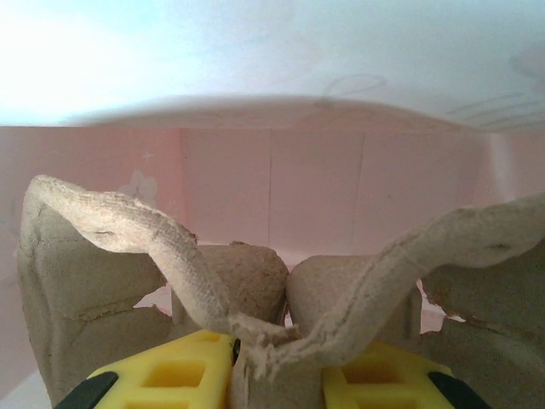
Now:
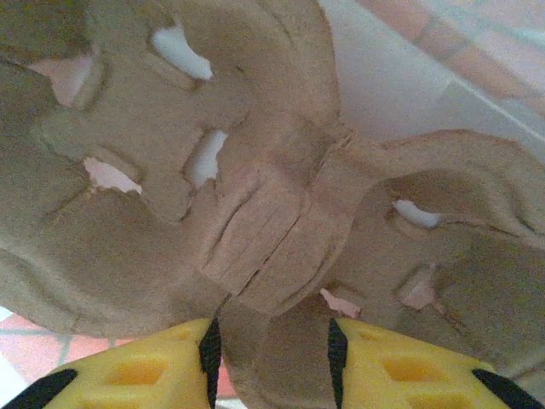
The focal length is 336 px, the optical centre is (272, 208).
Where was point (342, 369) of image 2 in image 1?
on the gripper
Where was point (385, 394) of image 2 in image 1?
on the gripper
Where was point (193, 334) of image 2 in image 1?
on the gripper
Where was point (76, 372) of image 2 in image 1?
on the gripper
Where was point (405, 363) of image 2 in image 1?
on the gripper
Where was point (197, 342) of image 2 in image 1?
on the gripper
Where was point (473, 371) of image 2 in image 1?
on the gripper
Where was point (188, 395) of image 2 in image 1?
on the gripper
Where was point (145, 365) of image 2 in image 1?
on the gripper
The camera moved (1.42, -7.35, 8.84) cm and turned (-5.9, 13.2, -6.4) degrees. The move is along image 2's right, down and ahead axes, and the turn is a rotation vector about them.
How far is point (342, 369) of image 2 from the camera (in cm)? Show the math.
In image 1: it moves with the camera, so can't triangulate
Depth by eye ~ 8.2 cm
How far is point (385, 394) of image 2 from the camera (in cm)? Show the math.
In image 1: it moves with the camera, so can't triangulate
Depth by eye ~ 5.6 cm
